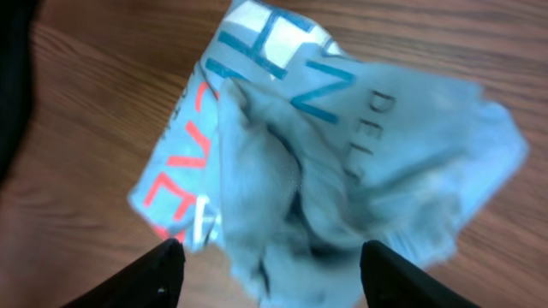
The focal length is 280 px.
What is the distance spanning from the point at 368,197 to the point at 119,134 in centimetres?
23.0

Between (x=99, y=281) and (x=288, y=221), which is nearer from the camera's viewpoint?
(x=288, y=221)

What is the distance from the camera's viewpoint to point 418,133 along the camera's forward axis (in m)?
0.16

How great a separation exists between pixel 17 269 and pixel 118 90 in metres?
0.24

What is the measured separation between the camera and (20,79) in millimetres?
282

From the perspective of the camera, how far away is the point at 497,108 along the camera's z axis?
0.561ft

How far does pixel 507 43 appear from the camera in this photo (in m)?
0.18

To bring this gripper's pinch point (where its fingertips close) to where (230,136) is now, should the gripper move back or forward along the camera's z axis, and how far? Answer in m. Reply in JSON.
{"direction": "forward", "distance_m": 0.042}

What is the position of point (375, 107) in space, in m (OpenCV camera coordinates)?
(0.062, -0.027, 0.164)

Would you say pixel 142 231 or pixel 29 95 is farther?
pixel 29 95

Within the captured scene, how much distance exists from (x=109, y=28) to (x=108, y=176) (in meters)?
0.14

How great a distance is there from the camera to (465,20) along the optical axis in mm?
185

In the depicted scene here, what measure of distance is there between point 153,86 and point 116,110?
0.05m

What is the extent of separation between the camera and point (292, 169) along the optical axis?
0.15 metres

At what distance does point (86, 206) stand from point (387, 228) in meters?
0.28

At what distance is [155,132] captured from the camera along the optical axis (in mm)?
253

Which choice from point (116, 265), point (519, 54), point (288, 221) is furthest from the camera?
point (116, 265)

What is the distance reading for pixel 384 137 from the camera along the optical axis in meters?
0.16

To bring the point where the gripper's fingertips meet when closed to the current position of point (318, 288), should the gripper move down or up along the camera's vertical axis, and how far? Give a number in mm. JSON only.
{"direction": "down", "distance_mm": 47}

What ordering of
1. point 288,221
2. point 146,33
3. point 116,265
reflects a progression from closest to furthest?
point 288,221
point 146,33
point 116,265

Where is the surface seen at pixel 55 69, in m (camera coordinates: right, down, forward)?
(-0.219, -0.084, 0.278)

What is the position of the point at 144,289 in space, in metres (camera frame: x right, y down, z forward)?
(-0.031, 0.034, 0.067)

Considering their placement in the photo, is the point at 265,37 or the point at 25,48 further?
the point at 25,48

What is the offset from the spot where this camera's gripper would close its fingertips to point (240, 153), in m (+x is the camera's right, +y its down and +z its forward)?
(-0.015, -0.034, 0.042)

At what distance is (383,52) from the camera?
200mm

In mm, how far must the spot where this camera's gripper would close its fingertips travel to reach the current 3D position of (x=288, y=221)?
59

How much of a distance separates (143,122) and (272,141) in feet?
0.54
